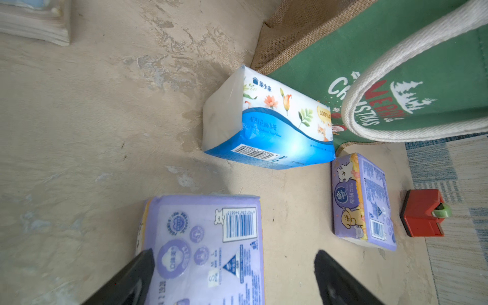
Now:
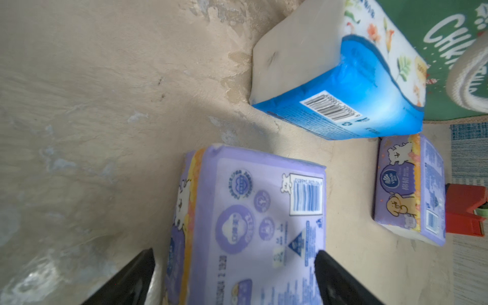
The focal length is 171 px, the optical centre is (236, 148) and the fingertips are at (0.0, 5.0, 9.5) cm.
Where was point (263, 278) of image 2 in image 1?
[199, 297]
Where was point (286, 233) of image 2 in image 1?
[220, 257]
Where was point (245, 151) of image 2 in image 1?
[182, 196]
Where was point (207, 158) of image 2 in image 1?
[151, 206]
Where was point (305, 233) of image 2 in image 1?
[239, 255]
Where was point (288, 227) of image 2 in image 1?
[222, 252]
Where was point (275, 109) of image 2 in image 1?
[218, 154]
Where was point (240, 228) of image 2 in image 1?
[177, 257]
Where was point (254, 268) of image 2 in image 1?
[191, 288]
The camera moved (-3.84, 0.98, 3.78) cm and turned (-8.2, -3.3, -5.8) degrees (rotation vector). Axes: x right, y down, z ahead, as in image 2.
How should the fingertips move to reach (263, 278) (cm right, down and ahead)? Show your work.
Match in image 1: (199, 297)
Lens distortion: small
Corrected for the turn = (199, 297) rotated by (8.2, 3.3, 5.8) degrees = (200, 254)
Disparity in x = 200 − 263 = -63 px
Pixels from centre = 200 − 236 = -36 px
Depth = (focal length × move right − pixels from centre × move ahead) ÷ disparity = (171 × (-3.84) − (-36) × 3.78) ÷ (-63) = (-656.64 − (-136.08)) ÷ (-63) = -520.56 ÷ (-63) = 8.3 cm
Right of the camera ≈ 1.3 cm
Down from the camera ≈ 5.9 cm
From the fingertips = (right, down, depth) − fingertips = (1.3, 5.9, 8.3) − (0.0, 5.0, 9.5) = (1.3, 0.9, -1.2) cm
Is that point where the fingertips would close? yes
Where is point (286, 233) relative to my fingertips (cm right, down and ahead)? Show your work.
Match in image 1: (220, 257)
Lens distortion: small
Corrected for the turn = (220, 257) rotated by (8.2, 3.3, 5.8) degrees = (222, 223)
Disparity in x = 222 − 286 = -64 px
Pixels from centre = 222 − 236 = -14 px
Depth = (focal length × move right − pixels from centre × move ahead) ÷ disparity = (171 × (-3.84) − (-14) × 3.78) ÷ (-64) = (-656.64 − (-52.92)) ÷ (-64) = -603.72 ÷ (-64) = 9.4 cm
Right of the camera ≈ 2.8 cm
Down from the camera ≈ 4.4 cm
From the fingertips = (right, down, depth) − fingertips = (2.8, 4.4, 9.4) − (0.0, 5.0, 9.5) = (2.8, -0.6, -0.1) cm
Is that point where the fingertips would close? maybe
